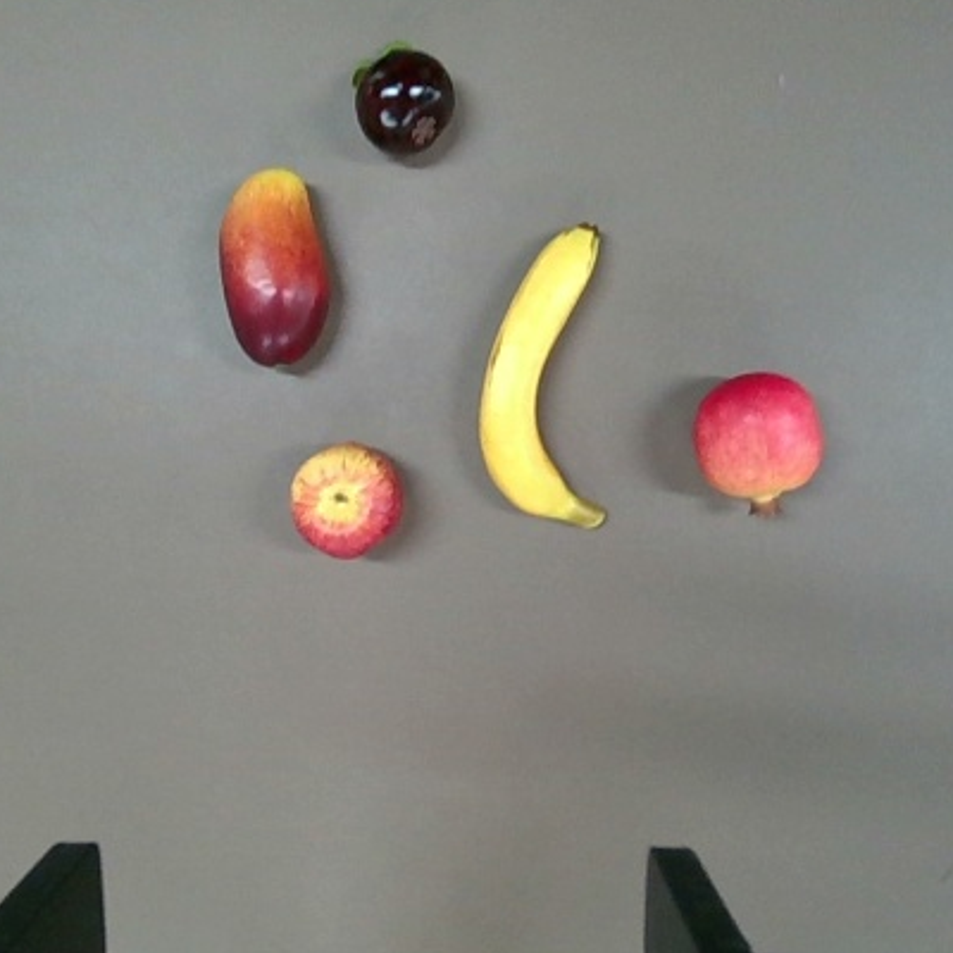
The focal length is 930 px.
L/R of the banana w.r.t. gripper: right
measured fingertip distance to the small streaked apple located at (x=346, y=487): 42.1 cm
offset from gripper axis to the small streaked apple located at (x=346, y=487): 4.3 cm left / 6.3 cm up
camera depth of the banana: 58.5 cm
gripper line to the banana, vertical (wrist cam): 8.0 cm up
